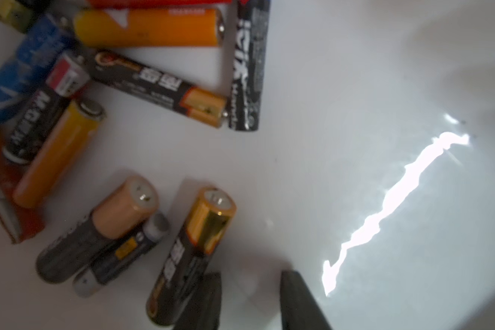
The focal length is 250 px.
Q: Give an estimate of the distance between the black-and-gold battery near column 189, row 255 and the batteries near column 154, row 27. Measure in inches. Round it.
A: I get 3 in.
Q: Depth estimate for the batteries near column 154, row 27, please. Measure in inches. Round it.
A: Somewhere near 3 in.
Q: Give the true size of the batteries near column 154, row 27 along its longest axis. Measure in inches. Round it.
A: Approximately 2 in.
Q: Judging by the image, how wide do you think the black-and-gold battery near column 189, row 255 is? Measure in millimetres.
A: 14 mm
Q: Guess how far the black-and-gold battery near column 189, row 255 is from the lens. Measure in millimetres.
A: Close to 83 mm.
